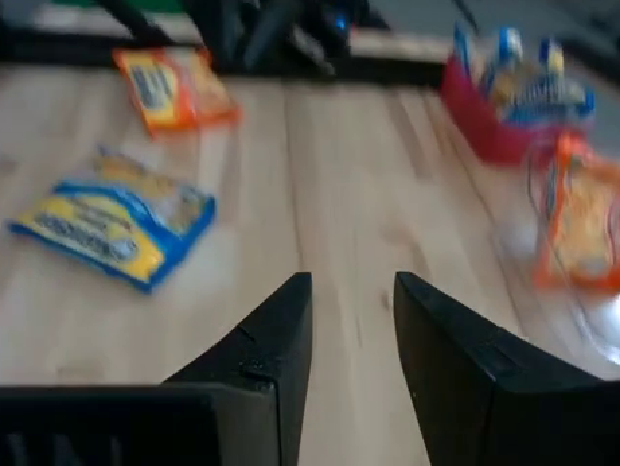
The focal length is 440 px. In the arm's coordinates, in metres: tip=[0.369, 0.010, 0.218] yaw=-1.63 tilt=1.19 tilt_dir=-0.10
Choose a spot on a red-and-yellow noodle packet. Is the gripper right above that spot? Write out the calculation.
Red-and-yellow noodle packet: at (597, 210)
Where the gripper would land: below the picture
Error right in the picture ≈ 0.255 m
Error up in the picture ≈ 0.231 m
Picture right, in the arm's axes = (cos(yaw), sin(yaw)) = (cos(-1.63), sin(-1.63)) = (-0.059, -0.998)
Picture up, in the arm's axes = (-sin(yaw), cos(yaw)) = (0.998, -0.059)
Move = error right · picture right + error up · picture up = 0.255 · (-0.059, -0.998) + 0.231 · (0.998, -0.059) = (0.215, -0.268) m
New position = tip + move = (0.369, 0.010) + (0.215, -0.268) = (0.584, -0.258) m
Distance to move = √(0.215² + (-0.268)²) = 0.344 m
Lined up (within 0.02 m)? 0.344 ≥ 0.02, so no
